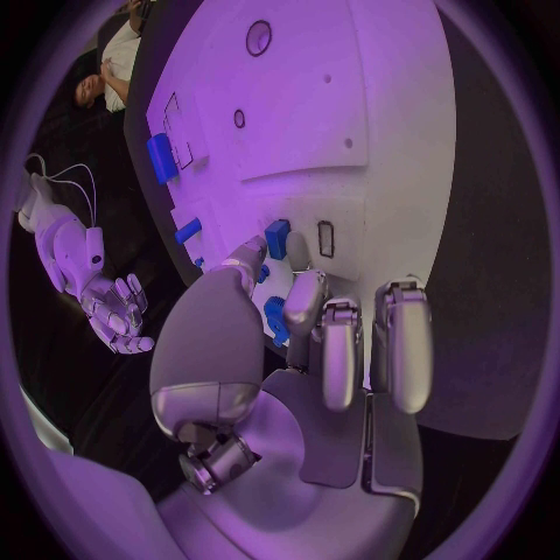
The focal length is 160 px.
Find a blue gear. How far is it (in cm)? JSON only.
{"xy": [273, 308], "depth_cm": 19.9}
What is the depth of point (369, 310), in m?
0.128
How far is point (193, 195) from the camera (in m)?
0.196
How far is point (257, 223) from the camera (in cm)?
14.4
